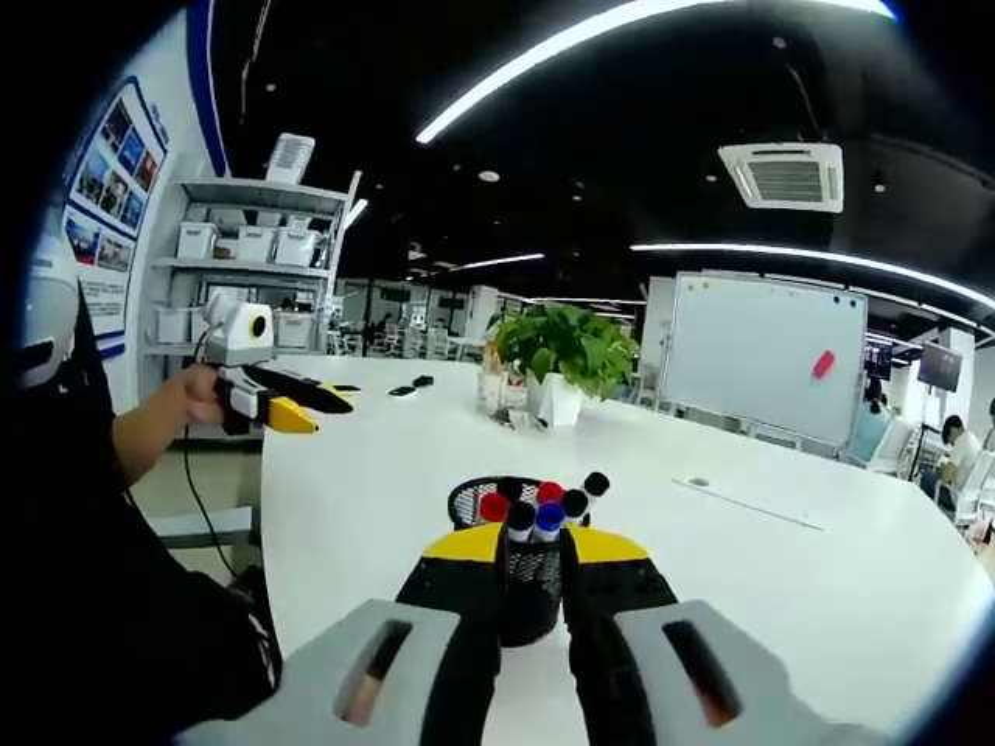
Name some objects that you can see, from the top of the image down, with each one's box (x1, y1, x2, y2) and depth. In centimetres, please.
- white storage bin: [274, 227, 319, 267], 164.0 cm
- green potted plant: [491, 303, 639, 426], 71.1 cm
- white storage bin: [275, 312, 314, 348], 191.6 cm
- white chair: [424, 328, 449, 359], 587.5 cm
- black mesh pen holder: [499, 538, 561, 648], 15.5 cm

